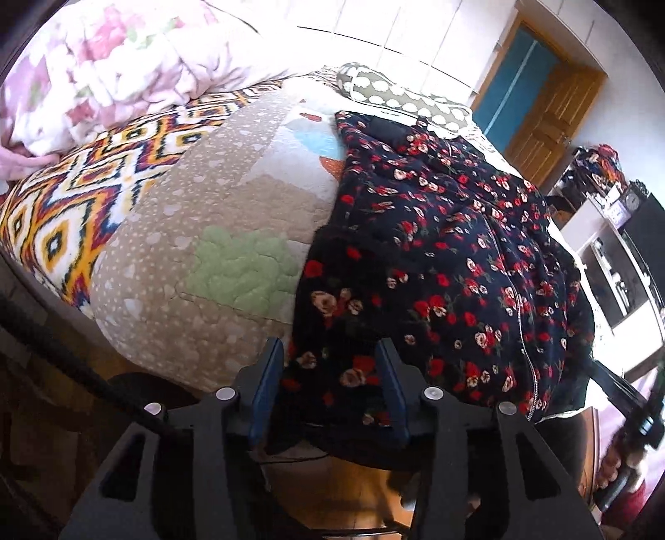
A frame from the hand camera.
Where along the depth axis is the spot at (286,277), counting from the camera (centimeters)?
About 17.9 cm.
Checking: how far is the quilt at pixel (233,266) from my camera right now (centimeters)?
17.2 cm or so.
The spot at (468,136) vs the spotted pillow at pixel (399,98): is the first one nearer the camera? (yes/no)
No
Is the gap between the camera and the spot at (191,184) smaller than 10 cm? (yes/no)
No
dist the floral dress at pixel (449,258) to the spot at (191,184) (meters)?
That's roughly 0.268 m.
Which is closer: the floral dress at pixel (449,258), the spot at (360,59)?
The floral dress at pixel (449,258) is closest.
